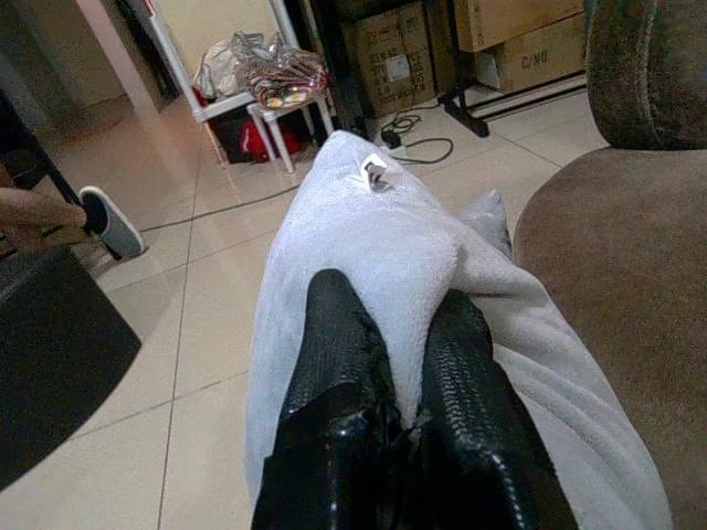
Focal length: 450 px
1. What's the camera's distance to point (318, 93)? No need to be exact.
Around 5 ft.
2. Point (283, 73): more than 3 ft from the lens or not? Yes or no?
Yes.
3. I'm checking: point (285, 51) further than 10 ft from the camera? Yes or no?
No.
4. Compute the depth of point (24, 279) in camera coordinates. No need to be exact.
Around 3 ft.
5. From point (610, 324), how far is point (283, 73)? No need to be exact.
Around 5 ft.
6. Report the depth value at point (22, 235). No need to be exact.
Around 4 ft.
7. how far apart point (24, 279) and point (285, 51)
No need to be exact.
Around 4 ft.
8. Which one is deeper in the image, point (610, 324) or point (654, 74)?
Point (654, 74).
